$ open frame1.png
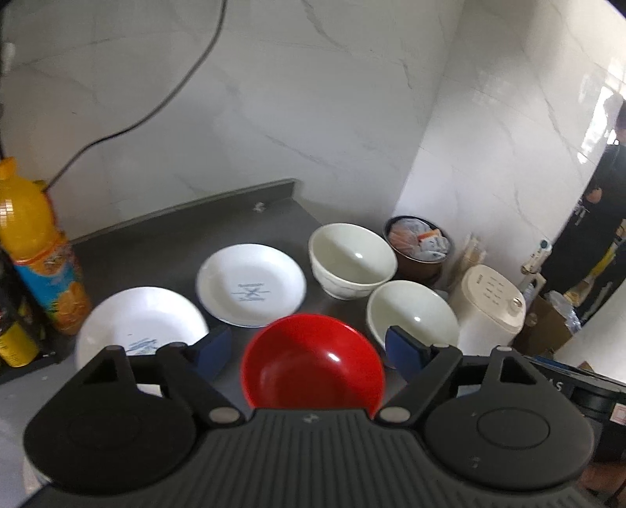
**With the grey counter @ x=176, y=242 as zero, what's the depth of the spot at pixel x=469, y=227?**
Close to 38.5 cm.

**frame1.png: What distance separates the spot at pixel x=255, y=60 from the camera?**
Close to 43.5 cm.

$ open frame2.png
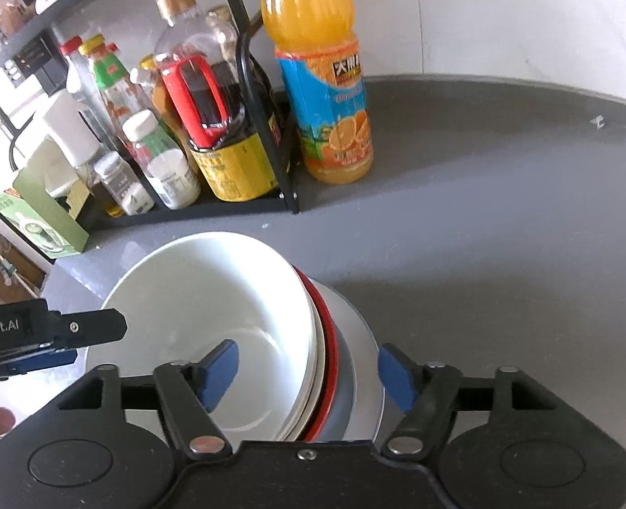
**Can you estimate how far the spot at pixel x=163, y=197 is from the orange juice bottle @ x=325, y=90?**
They're about 25.0 cm apart.

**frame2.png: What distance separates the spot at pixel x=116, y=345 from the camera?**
Approximately 19.4 cm.

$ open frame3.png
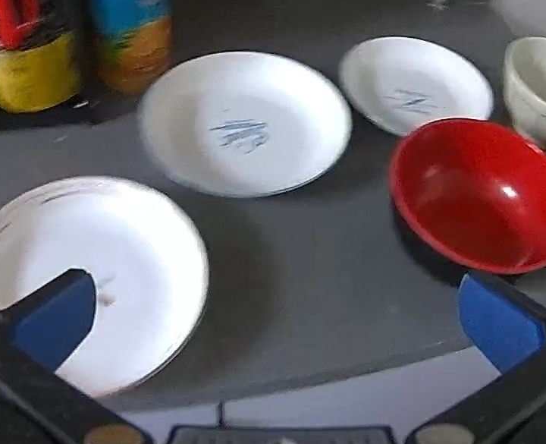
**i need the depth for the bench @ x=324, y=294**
About 47.4 cm.

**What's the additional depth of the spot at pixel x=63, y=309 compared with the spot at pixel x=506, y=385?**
4.6 cm.

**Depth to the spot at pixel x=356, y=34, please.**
Around 71.2 cm.

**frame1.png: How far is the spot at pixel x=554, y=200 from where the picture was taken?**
I'd estimate 63.9 cm.

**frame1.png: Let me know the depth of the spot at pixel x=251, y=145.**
Depth: 56.9 cm.

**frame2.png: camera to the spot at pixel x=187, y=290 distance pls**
Approximately 22.5 cm.

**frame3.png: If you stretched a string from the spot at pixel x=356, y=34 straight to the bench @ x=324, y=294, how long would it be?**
Approximately 39.7 cm.

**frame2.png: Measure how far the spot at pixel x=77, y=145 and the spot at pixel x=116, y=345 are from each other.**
Just about 31.1 cm.

